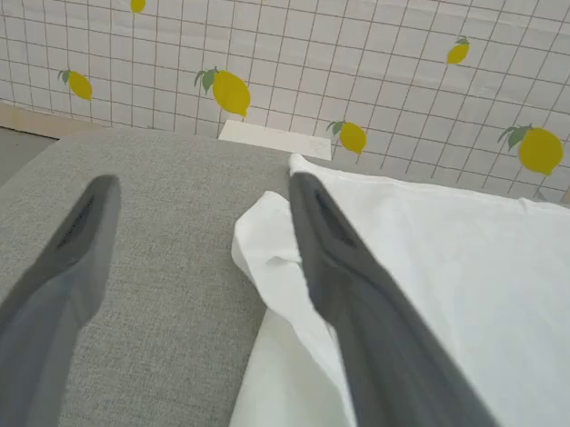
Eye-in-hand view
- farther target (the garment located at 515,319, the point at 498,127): The point at 498,127.
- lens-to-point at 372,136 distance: 94.4 cm.
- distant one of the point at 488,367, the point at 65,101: The point at 65,101.
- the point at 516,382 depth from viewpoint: 25.6 cm.
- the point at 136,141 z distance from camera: 40.8 cm.
